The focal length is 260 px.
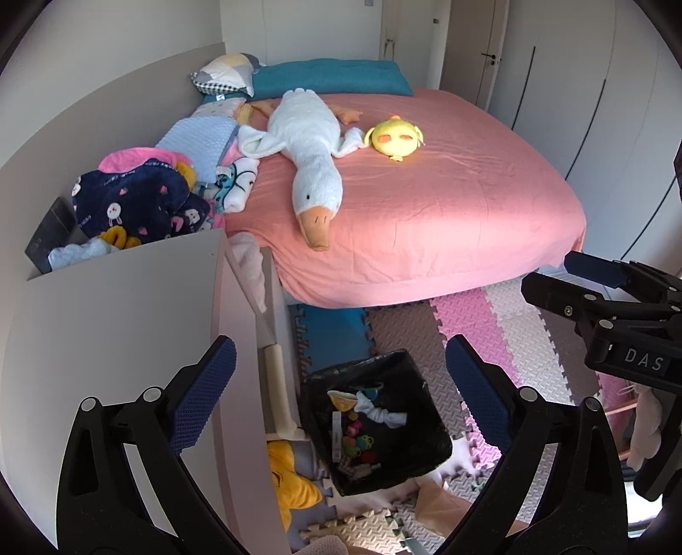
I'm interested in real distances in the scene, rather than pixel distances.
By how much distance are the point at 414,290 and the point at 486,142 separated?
0.878m

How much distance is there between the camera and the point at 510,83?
5.140 feet

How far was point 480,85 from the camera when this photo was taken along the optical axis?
6.189 ft

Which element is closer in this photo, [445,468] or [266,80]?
[445,468]

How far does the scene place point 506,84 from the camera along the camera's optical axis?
161.9 cm

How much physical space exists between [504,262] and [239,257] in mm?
976

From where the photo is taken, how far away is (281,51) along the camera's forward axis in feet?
6.169

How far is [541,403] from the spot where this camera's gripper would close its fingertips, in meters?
0.097

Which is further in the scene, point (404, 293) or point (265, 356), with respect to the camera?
point (404, 293)

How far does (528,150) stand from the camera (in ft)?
3.555

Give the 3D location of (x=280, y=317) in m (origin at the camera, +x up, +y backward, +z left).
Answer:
(-0.120, -0.667, 0.162)

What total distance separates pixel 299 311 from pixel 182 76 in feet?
4.707

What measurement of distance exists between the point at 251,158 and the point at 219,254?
65.6 cm

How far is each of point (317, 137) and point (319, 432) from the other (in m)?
0.924

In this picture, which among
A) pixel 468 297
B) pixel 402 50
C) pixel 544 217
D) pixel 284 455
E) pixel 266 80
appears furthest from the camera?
pixel 402 50

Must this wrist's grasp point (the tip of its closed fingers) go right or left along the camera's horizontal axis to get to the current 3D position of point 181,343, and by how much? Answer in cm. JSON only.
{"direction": "left", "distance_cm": 14.0}

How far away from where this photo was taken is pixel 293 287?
81.7cm

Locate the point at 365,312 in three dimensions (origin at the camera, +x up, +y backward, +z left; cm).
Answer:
(-16.7, -106.3, -9.4)

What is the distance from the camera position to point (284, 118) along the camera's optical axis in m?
0.821

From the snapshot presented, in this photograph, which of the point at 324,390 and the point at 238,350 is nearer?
the point at 238,350

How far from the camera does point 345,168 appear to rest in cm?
84.2

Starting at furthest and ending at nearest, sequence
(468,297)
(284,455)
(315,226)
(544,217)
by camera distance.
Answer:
(468,297), (544,217), (284,455), (315,226)

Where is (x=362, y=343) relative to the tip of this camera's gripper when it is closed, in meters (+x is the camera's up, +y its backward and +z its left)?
(-0.239, -0.853, -0.077)

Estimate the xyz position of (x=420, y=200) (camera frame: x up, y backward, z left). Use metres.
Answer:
(0.218, -0.771, -0.241)

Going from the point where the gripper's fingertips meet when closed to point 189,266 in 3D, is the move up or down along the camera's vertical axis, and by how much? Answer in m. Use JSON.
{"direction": "up", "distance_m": 0.040}

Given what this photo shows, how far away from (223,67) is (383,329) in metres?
1.747

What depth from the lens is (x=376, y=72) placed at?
1420 millimetres
